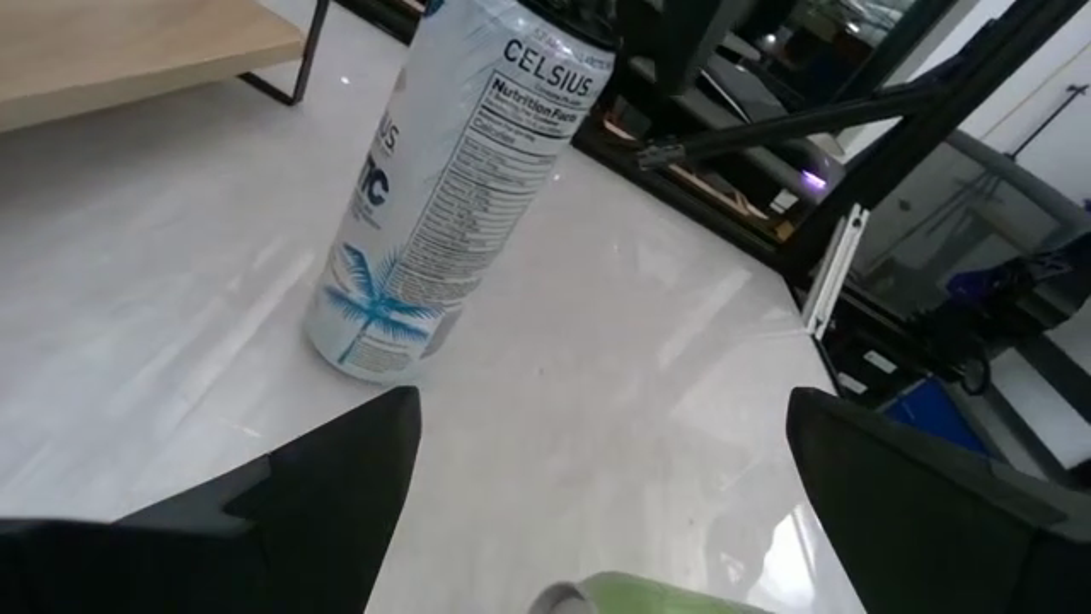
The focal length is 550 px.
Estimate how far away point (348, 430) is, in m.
0.083
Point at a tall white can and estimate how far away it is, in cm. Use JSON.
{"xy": [447, 190], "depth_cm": 16.4}
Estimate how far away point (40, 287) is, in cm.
18.4
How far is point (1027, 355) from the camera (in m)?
2.416
